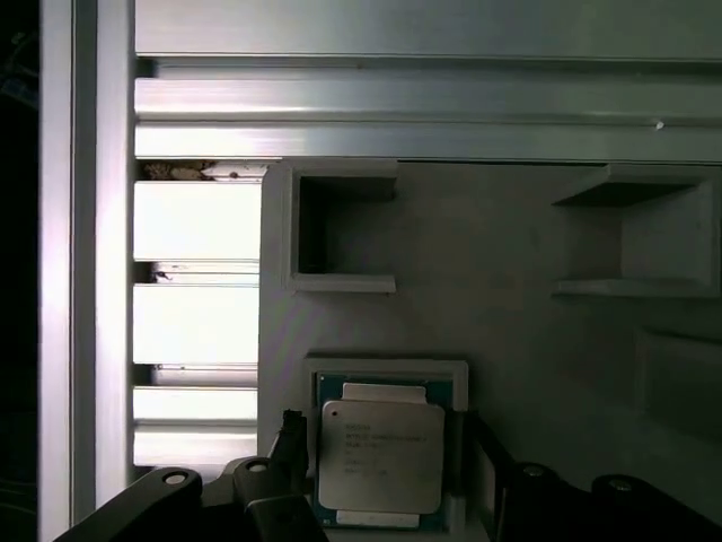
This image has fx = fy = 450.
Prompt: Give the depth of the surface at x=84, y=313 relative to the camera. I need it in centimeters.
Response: Approximately 17.3 centimeters.

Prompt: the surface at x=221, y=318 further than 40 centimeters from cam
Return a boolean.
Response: False

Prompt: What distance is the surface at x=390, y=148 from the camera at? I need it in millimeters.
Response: It's 172 millimeters away.

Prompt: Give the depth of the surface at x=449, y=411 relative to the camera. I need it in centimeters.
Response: The surface at x=449, y=411 sits about 15.3 centimeters away.

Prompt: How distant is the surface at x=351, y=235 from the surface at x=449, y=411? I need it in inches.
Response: Approximately 2.8 inches.

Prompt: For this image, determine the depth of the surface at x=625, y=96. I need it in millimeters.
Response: The depth is 171 millimeters.

